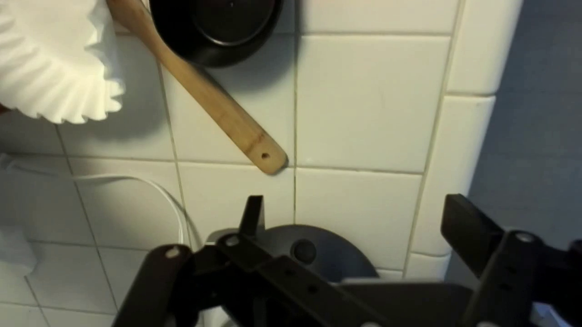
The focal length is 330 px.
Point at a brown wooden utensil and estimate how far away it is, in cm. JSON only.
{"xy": [245, 132], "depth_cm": 28.1}
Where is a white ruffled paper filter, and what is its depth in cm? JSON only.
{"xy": [61, 81], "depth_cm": 27.1}
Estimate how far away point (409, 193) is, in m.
0.298
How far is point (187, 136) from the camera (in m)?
0.299
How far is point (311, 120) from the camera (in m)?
0.279
